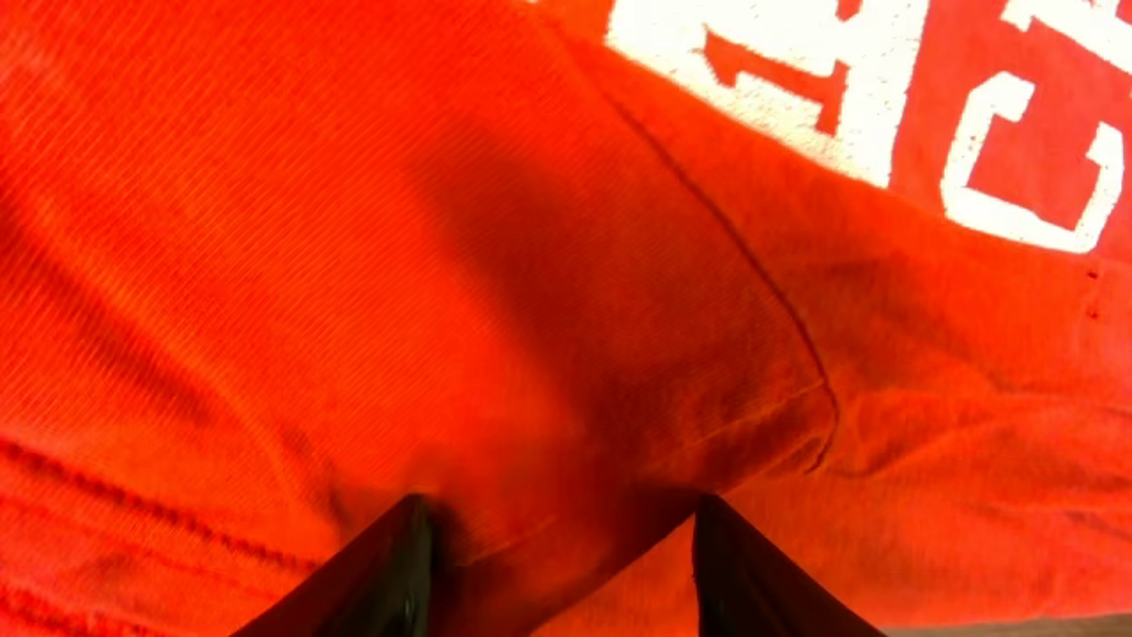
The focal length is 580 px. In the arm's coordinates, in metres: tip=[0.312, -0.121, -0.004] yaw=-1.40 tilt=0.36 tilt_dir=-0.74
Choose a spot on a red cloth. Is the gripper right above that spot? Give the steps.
Red cloth: at (411, 259)
Where the gripper would land: (549, 499)
Error right in the image ≈ -0.022 m
Error up in the image ≈ 0.043 m
Image right, in the arm's axes = (cos(yaw), sin(yaw)) = (cos(-1.40), sin(-1.40)) = (0.170, -0.985)
Image up, in the arm's axes = (-sin(yaw), cos(yaw)) = (0.985, 0.170)
Move = error right × image right + error up × image up = -0.022 × (0.170, -0.985) + 0.043 × (0.985, 0.170) = (0.039, 0.029) m
Goal = tip + move = (0.312, -0.121) + (0.039, 0.029) = (0.351, -0.092) m
Length of the move = √(0.039² + 0.029²) = 0.049 m
Lined up (within 0.02 m)? 0.049 ≥ 0.02, so no
